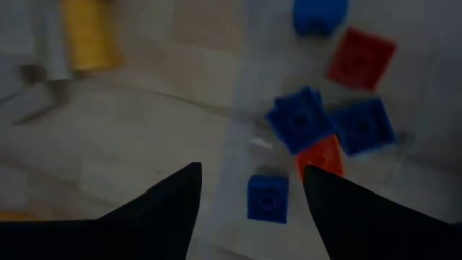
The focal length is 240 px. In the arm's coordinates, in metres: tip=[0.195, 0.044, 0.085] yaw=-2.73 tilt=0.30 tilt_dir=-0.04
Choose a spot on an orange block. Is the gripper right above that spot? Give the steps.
Orange block: pixel (321, 156)
Spot straight below the gripper: (275, 128)
Gap right in the picture ~ 0.037 m
Gap up in the picture ~ -0.014 m
Picture right, in the arm's axes = (cos(yaw), sin(yaw)) = (cos(-2.73), sin(-2.73)) = (-0.916, -0.400)
Picture up, in the arm's axes = (-sin(yaw), cos(yaw)) = (0.400, -0.916)
Move = gap right * picture right + gap up * picture up = 0.037 * (-0.916, -0.400) + (-0.014) * (0.400, -0.916) = (-0.039, -0.002) m
Target = tip + move = (0.195, 0.044) + (-0.039, -0.002) = (0.156, 0.042) m
Length of the move = sqrt((-0.039)**2 + (-0.002)**2) = 0.039 m
Lined up (within 0.02 m)? 0.039 >= 0.02, so no
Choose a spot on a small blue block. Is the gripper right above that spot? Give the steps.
Small blue block: pixel (268, 187)
Spot straight below the gripper: (275, 128)
Gap right in the picture ~ -0.001 m
Gap up in the picture ~ -0.043 m
Picture right, in the arm's axes = (cos(yaw), sin(yaw)) = (cos(-2.73), sin(-2.73)) = (-0.916, -0.400)
Picture up, in the arm's axes = (-sin(yaw), cos(yaw)) = (0.400, -0.916)
Move = gap right * picture right + gap up * picture up = -0.001 * (-0.916, -0.400) + (-0.043) * (0.400, -0.916) = (-0.016, 0.040) m
Target = tip + move = (0.195, 0.044) + (-0.016, 0.040) = (0.179, 0.084) m
Length of the move = sqrt((-0.016)**2 + 0.040**2) = 0.043 m
Lined up (within 0.02 m)? 0.043 >= 0.02, so no
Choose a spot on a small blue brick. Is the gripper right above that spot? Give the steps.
Small blue brick: pixel (320, 14)
Spot straight below the gripper: (275, 128)
Gap right in the picture ~ 0.028 m
Gap up in the picture ~ 0.081 m
Picture right, in the arm's axes = (cos(yaw), sin(yaw)) = (cos(-2.73), sin(-2.73)) = (-0.916, -0.400)
Picture up, in the arm's axes = (-sin(yaw), cos(yaw)) = (0.400, -0.916)
Move = gap right * picture right + gap up * picture up = 0.028 * (-0.916, -0.400) + 0.081 * (0.400, -0.916) = (0.007, -0.085) m
Target = tip + move = (0.195, 0.044) + (0.007, -0.085) = (0.202, -0.041) m
Length of the move = sqrt(0.007**2 + (-0.085)**2) = 0.085 m
Lined up (within 0.02 m)? 0.085 >= 0.02, so no
